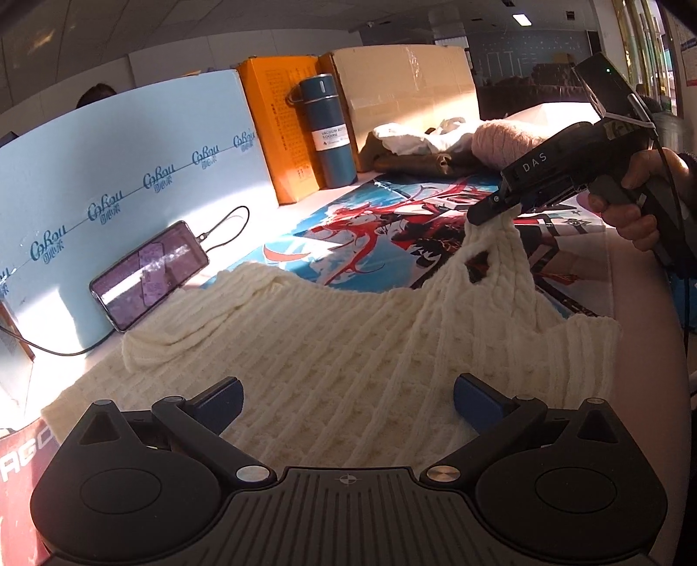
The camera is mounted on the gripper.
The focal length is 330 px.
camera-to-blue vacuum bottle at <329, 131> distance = 0.532 metres
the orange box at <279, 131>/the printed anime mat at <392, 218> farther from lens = the orange box
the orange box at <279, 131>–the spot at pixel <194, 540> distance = 0.588 metres
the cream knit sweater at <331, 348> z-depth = 0.191 metres
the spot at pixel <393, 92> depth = 0.601 metres
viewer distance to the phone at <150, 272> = 0.348 metres
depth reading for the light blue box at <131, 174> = 0.319 metres
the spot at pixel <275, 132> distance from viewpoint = 0.503 metres
